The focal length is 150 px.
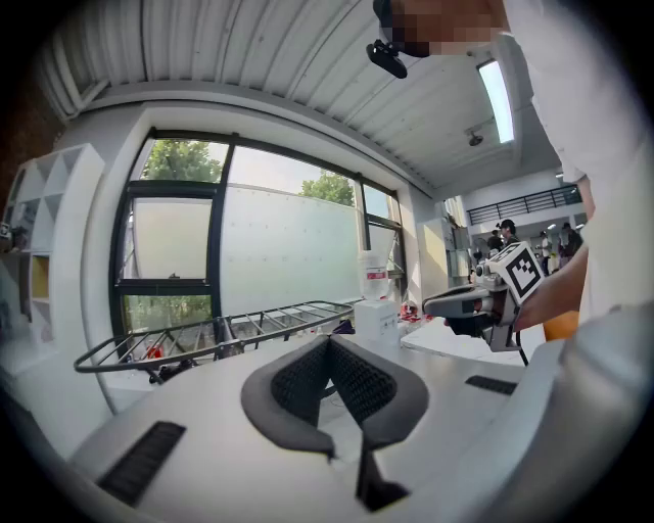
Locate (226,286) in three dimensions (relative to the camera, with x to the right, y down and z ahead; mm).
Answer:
(-849, 216, 1162)

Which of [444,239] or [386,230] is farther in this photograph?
[386,230]

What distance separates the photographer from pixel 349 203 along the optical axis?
6.630ft

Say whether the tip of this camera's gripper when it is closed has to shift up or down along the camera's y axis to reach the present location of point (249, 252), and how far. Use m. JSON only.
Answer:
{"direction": "up", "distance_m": 0.127}

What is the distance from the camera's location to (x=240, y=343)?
18.11 inches

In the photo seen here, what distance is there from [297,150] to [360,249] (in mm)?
1465

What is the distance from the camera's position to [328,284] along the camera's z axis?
1705 millimetres

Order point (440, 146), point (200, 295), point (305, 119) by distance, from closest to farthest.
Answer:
point (200, 295) < point (305, 119) < point (440, 146)

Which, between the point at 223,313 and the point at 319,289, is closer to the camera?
the point at 223,313

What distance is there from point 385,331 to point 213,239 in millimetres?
1606

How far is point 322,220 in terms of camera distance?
1747mm

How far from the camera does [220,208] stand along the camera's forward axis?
1.098 meters

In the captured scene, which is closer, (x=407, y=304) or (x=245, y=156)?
(x=245, y=156)

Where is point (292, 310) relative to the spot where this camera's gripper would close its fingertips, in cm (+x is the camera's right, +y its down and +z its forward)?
(-34.2, 42.5, 133.9)

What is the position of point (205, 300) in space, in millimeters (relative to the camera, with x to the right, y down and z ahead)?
(-1006, 331, 1071)

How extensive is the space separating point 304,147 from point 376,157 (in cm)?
101.8

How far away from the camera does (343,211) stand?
1939mm

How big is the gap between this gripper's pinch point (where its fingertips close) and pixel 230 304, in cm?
137.5

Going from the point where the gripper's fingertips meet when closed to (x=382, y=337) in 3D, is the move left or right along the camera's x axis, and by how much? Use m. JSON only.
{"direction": "right", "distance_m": 0.459}

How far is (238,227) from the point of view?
4.139ft

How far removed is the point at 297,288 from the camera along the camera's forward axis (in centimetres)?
150.8

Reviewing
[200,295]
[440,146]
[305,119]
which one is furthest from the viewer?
[440,146]

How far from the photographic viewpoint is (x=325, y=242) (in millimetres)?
1739

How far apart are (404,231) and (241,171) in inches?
96.63

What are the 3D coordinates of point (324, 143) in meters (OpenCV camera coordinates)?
(-0.029, -1.340, 1.508)

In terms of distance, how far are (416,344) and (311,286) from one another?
1.130 m

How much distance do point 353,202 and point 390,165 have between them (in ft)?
2.860
